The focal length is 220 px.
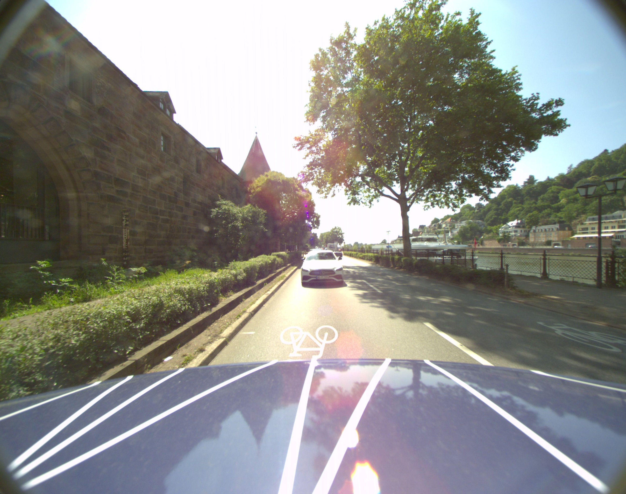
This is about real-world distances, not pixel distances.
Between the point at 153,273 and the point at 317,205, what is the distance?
19.4 m

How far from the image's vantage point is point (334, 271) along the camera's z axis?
958 cm

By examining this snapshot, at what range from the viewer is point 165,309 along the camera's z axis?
356cm

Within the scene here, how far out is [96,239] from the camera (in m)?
8.54

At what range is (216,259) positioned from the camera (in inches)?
577

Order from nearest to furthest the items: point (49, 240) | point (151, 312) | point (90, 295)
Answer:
point (151, 312)
point (90, 295)
point (49, 240)

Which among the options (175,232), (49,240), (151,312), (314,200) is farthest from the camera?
(314,200)

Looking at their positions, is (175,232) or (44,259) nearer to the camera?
(44,259)

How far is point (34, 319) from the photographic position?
15.3ft

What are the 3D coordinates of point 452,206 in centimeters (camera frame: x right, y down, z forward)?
(1582, -492, 2511)

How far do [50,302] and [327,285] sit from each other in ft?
27.3

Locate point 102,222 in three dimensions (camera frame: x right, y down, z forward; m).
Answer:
(-8.44, -1.06, 8.75)

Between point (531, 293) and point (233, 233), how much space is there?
51.9 feet

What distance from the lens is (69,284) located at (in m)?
6.84

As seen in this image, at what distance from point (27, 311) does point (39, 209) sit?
4168mm

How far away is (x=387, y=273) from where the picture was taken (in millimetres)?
14201

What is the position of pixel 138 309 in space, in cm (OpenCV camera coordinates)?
(-238, 82, 298)

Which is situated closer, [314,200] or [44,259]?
[44,259]

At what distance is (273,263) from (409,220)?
45.8 ft

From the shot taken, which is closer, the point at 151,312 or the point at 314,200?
the point at 151,312

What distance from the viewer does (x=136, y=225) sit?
10.5m

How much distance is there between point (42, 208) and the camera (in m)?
7.34

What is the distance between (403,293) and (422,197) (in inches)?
761
